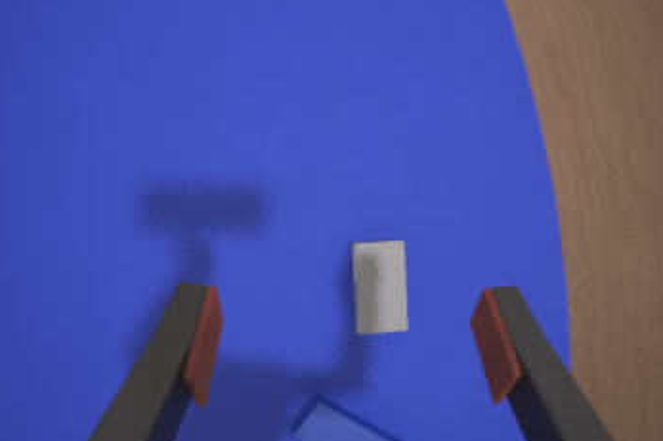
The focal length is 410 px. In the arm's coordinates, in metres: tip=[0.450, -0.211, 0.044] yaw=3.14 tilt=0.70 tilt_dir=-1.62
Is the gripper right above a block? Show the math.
Block: pixel (379, 287)
Where the gripper would land if lowered straight down: (325, 273)
Gap right in the image ~ 0.028 m
Gap up in the image ~ -0.006 m
Image right, in the arm's axes = (cos(yaw), sin(yaw)) = (cos(3.14), sin(3.14)) = (-1.000, 0.002)
Image up, in the arm's axes = (-sin(yaw), cos(yaw)) = (-0.002, -1.000)
Move = gap right * image right + gap up * image up = 0.028 * (-1.000, 0.002) + (-0.006) * (-0.002, -1.000) = (-0.028, 0.006) m
Goal = tip + move = (0.450, -0.211) + (-0.028, 0.006) = (0.422, -0.205) m
Length of the move = sqrt((-0.028)**2 + 0.006**2) = 0.029 m
Lined up (within 0.02 m)? 0.029 >= 0.02, so no
